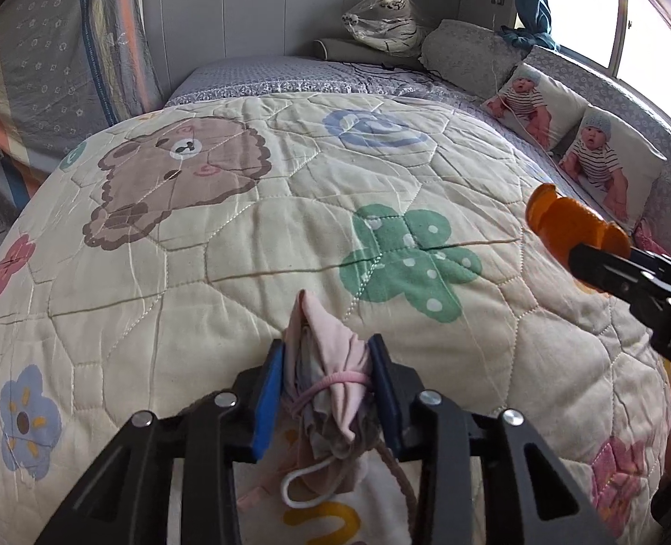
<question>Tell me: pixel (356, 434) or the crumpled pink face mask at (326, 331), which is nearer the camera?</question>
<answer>Pixel (356, 434).</answer>
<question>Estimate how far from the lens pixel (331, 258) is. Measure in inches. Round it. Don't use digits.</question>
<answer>Seven inches.</answer>
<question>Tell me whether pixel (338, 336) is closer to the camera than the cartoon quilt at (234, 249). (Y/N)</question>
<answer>Y.</answer>
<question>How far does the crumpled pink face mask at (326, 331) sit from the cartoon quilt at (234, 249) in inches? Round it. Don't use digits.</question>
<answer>Three inches.</answer>
